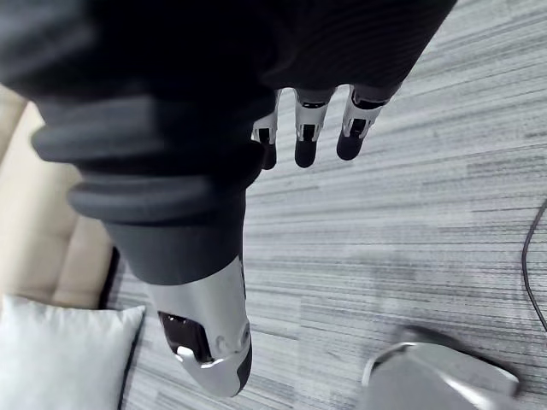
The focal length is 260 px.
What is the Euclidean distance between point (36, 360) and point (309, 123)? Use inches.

My estimate is 40.4 in.

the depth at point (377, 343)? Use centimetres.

Its depth is about 51.6 cm.

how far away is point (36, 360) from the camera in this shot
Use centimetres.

The depth is 73.6 cm.

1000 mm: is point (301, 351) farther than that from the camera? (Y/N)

N.

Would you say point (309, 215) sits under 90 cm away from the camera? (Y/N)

Y.

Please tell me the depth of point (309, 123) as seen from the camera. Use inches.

It's about 6.0 in away.

